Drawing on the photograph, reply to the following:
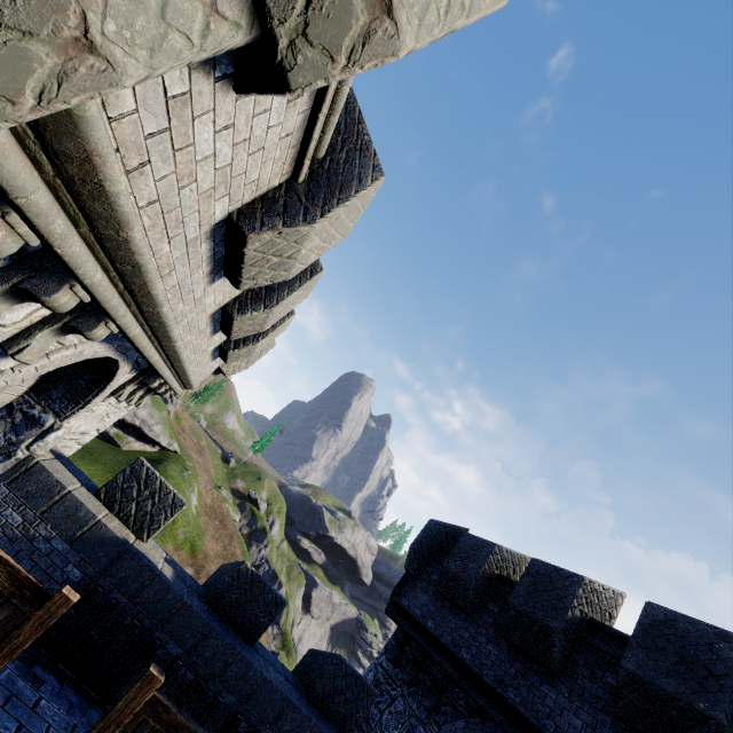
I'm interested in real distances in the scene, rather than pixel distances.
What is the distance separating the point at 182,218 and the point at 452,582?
34.6 feet

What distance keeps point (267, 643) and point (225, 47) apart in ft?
180

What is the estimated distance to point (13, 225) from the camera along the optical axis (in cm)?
197

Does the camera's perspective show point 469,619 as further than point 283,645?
No

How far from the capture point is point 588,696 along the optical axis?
6281mm

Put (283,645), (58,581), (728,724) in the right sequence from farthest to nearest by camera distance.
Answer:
(283,645), (58,581), (728,724)

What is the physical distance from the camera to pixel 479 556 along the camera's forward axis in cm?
980

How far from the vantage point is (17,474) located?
6023mm

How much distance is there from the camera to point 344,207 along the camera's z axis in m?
3.88

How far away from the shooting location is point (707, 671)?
5.17m

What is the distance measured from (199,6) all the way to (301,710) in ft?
31.9

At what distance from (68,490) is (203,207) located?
6021mm

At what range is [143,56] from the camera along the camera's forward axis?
146cm

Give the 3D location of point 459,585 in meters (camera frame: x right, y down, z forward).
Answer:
(2.44, 5.73, 9.57)

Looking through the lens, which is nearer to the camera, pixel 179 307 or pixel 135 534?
pixel 179 307

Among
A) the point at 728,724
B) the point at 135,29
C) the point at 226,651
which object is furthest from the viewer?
the point at 226,651

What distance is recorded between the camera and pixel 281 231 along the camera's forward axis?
3541 mm

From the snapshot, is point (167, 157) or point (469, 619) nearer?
point (167, 157)

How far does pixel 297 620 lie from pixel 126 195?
73.1 metres

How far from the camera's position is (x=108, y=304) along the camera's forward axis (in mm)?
3297

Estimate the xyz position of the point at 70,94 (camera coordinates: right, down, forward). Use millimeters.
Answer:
(-1127, -1035, 1395)

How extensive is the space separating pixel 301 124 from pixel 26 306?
2869 millimetres

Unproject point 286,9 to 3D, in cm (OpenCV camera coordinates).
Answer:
(-36, -162, 167)
